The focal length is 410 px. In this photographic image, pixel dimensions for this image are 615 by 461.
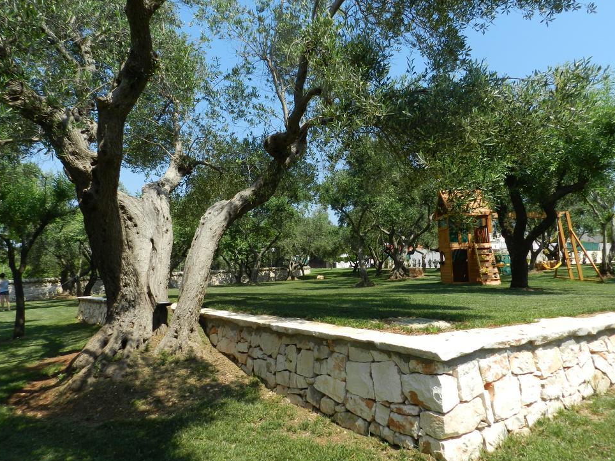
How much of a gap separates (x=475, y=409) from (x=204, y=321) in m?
5.65

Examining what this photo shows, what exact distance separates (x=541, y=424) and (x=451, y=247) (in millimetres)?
15790

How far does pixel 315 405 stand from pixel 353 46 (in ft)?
18.4

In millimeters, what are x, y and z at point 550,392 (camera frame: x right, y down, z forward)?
(2752, 1838, 4677)

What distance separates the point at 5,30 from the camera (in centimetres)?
590

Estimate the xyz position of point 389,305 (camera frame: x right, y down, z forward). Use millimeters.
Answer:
(1729, 1590, 8719)

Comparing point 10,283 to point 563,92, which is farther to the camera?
point 10,283

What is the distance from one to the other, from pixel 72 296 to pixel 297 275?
76.7 feet

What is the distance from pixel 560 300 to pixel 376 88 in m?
6.49

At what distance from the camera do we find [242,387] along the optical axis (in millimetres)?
6245

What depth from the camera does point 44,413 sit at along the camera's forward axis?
5.62 m

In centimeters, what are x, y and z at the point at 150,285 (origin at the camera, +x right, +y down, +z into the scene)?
(-293, 104, 774)

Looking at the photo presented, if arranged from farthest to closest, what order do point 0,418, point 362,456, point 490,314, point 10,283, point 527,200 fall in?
point 10,283 > point 527,200 > point 490,314 > point 0,418 > point 362,456

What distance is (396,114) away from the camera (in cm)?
658

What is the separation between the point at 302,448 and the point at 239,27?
8.84 m

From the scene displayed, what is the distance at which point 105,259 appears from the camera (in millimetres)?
7108

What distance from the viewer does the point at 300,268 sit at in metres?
44.9

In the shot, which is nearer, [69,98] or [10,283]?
[69,98]

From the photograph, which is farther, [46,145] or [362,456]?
[46,145]

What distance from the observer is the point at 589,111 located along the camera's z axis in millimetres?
6645

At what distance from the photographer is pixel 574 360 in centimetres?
506

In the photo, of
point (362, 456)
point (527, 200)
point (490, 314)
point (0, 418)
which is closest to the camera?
point (362, 456)

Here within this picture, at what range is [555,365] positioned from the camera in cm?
483
